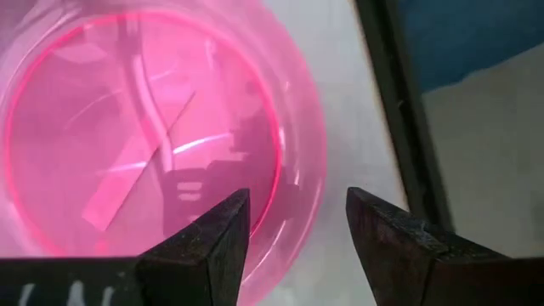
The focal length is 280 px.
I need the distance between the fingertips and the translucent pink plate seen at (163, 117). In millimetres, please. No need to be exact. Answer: 68
